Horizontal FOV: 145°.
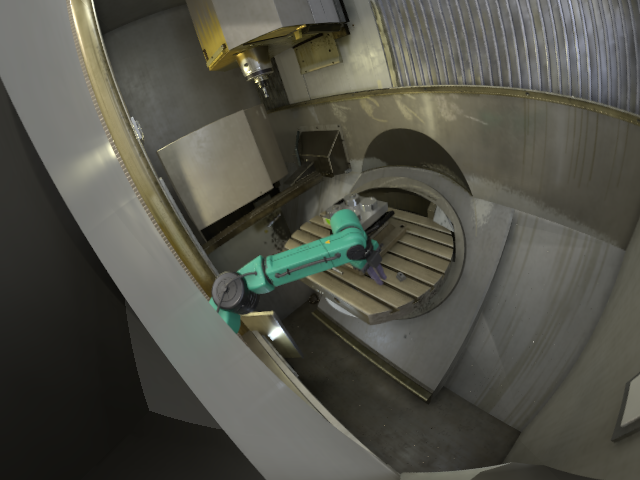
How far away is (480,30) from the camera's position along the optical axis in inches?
18.03

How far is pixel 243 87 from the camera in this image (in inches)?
58.91

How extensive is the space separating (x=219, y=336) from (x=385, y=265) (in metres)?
0.818

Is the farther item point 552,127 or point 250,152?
point 250,152

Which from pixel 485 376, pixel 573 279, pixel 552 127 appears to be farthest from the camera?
pixel 485 376

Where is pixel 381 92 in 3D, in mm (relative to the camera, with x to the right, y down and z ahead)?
(240, -576, 851)

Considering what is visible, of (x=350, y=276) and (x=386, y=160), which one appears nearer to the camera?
(x=350, y=276)

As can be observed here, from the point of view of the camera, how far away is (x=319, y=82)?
1084 mm

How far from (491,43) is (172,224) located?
110.7cm

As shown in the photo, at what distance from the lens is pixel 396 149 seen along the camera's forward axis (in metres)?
0.998

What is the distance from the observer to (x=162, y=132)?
50.30 inches

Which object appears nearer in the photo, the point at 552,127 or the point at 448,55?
the point at 552,127

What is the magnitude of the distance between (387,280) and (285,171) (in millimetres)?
773

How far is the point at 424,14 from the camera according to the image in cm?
54.1

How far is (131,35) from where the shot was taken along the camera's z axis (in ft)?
2.875

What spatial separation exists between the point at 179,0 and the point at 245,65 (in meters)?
1.006

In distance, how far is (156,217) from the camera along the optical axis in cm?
62.7

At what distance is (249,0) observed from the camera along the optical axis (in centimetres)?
54.5

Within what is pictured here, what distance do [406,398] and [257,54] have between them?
5.164 ft

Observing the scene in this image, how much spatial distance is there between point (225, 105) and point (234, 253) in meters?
1.056

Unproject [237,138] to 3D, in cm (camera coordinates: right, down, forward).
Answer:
(-35.9, -44.2, 100.1)

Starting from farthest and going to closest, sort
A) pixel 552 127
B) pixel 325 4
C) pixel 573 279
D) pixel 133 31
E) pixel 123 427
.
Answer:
pixel 133 31
pixel 325 4
pixel 573 279
pixel 552 127
pixel 123 427

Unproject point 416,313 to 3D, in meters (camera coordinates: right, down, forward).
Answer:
(0.365, 0.278, 0.881)
